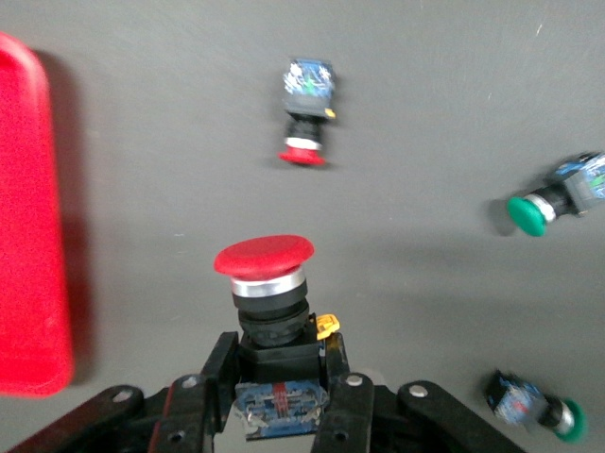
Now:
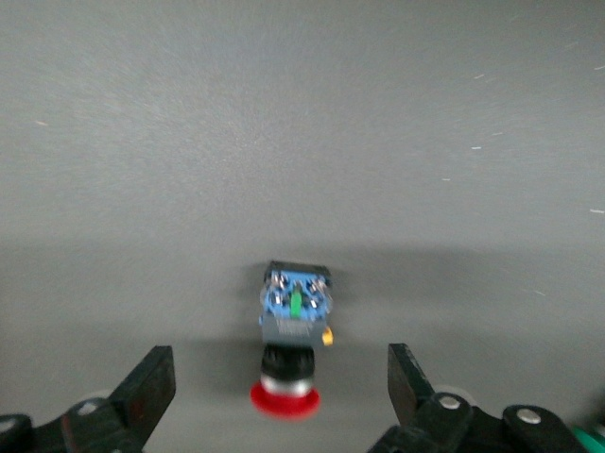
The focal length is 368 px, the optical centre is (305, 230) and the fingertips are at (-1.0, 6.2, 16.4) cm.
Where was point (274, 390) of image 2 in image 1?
[295, 145]
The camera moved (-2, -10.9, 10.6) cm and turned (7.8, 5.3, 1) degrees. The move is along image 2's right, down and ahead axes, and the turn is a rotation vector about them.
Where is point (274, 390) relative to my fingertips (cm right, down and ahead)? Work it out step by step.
Same point in image 1: (295, 145)
Lens distortion: small
Corrected for the turn = (295, 145) rotated by (-7.8, -5.3, -1) degrees = (260, 197)
Disparity in y = 197 - 390 = -193 px
Pixels from centre = 197 - 230 = -33 px
Depth = (focal length · move down - pixels from centre · move ahead) / disparity = (368 · (-10.9) - (-33) · 10.6) / (-193) = (-4011.2 - (-349.8)) / (-193) = -3661.4 / (-193) = 19.0 cm
Right of the camera = (x - centre x) · depth / focal length = (274 - 305) · 19.0 / 368 = -1.6 cm
Down from the camera = (y - centre y) · depth / focal length = (390 - 230) · 19.0 / 368 = 8.3 cm
Offset = (right, down, depth) - fingertips = (-1.6, 8.3, 19.0) - (-1.0, 6.2, 16.4) = (-0.6, 2.1, 2.6) cm
If I closed now, would that point be between the fingertips? no
